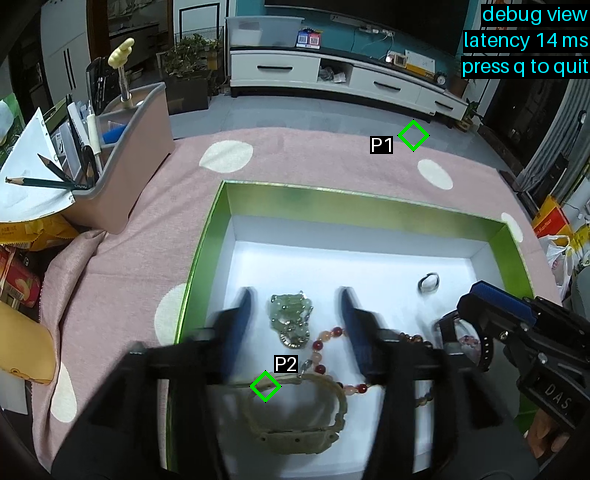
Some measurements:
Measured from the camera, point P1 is 137.5 cm away.
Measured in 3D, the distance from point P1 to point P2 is 173.7 cm.
